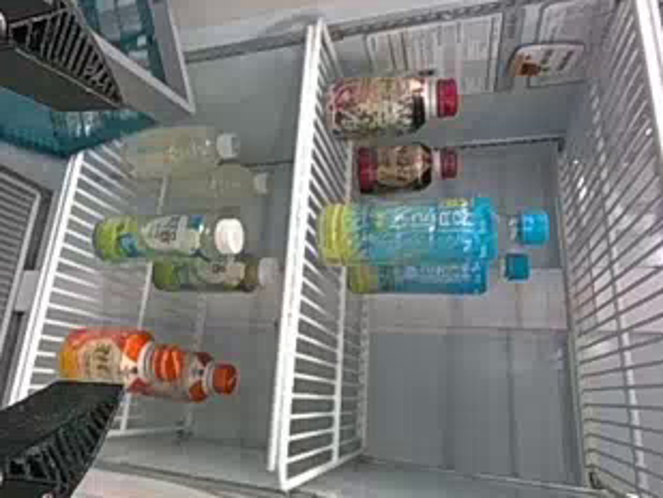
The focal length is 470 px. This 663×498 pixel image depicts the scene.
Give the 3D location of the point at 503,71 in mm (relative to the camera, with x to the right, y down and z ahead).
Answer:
(201, -210, 568)

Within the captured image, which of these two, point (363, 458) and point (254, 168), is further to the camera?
point (254, 168)

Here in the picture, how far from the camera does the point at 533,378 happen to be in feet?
2.120

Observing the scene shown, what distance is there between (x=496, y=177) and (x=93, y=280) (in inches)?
23.31

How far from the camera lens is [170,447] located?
56.4 centimetres

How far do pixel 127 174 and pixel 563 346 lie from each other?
62.1cm

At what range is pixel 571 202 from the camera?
653mm

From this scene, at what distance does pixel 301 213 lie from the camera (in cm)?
41.4

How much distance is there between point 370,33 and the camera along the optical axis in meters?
0.516

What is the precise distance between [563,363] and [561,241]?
168 mm

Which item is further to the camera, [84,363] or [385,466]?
[385,466]

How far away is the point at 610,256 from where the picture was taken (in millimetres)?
493

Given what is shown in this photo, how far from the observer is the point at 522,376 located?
2.134ft

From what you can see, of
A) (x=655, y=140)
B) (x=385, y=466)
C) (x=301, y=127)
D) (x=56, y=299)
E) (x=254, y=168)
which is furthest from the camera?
(x=254, y=168)

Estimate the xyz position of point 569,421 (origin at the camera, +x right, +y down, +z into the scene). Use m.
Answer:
(0.303, 0.222, 0.623)

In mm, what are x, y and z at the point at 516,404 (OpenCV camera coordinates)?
(244, 208, 644)

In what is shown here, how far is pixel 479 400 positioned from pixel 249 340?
1.143ft

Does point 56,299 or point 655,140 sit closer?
point 655,140

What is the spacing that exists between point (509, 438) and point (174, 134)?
587 mm

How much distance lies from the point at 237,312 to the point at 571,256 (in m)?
0.498

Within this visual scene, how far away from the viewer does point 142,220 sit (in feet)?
1.723

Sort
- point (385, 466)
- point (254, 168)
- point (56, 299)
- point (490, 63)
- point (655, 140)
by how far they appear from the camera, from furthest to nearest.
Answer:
1. point (254, 168)
2. point (385, 466)
3. point (490, 63)
4. point (56, 299)
5. point (655, 140)

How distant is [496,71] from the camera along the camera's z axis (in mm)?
568
